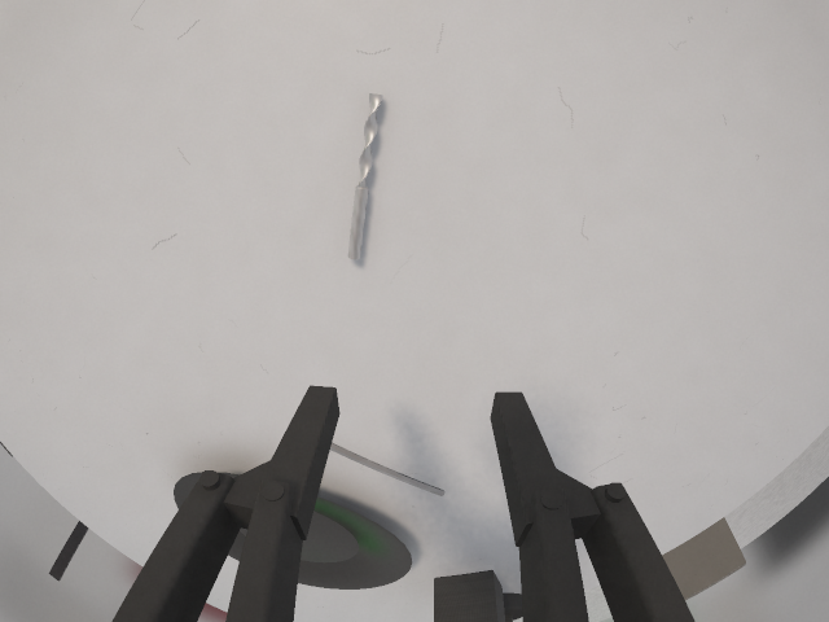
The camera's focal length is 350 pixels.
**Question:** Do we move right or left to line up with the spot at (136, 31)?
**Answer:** Left.

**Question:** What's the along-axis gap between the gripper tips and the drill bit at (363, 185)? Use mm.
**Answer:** ~45 mm.

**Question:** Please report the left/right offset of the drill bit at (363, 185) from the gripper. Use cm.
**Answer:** Left 1.9 cm.

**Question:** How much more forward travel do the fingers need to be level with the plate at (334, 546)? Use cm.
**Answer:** ~5.1 cm.

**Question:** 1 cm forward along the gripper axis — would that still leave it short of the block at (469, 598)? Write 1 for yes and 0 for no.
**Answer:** 1

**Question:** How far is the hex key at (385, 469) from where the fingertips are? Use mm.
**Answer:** ~105 mm.

